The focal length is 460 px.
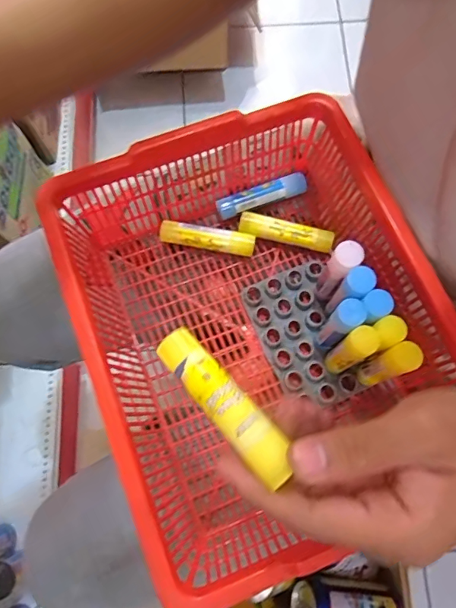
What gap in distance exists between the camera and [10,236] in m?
0.749

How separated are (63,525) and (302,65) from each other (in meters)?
1.183

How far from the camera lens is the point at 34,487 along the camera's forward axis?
759mm

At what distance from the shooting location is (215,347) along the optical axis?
1.220 ft

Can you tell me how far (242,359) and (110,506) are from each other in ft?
0.491

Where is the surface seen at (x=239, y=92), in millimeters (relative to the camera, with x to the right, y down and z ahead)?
(29, -521, 1127)

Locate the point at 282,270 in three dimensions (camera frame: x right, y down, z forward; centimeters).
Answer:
(4.8, -2.9, 39.7)

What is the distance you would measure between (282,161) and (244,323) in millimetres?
145

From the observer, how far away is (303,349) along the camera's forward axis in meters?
0.363

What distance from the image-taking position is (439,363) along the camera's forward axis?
35.6 centimetres

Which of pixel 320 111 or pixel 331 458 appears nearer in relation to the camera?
pixel 331 458

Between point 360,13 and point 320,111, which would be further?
point 360,13

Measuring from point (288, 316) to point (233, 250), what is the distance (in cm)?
7.3

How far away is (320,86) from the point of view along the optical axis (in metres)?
1.225

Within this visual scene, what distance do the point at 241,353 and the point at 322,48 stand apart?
3.552 feet

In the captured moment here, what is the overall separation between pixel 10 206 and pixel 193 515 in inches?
23.30

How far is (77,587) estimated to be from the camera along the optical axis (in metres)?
0.331

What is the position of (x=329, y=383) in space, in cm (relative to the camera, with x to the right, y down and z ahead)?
(7.9, 6.2, 35.5)

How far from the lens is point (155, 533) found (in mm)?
267

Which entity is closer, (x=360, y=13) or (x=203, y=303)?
(x=203, y=303)

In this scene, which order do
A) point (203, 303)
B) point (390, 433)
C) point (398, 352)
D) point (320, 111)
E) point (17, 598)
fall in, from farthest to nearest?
1. point (17, 598)
2. point (203, 303)
3. point (320, 111)
4. point (398, 352)
5. point (390, 433)

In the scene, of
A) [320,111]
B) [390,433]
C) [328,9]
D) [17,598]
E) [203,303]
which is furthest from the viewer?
[328,9]

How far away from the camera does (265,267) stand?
39.4 centimetres
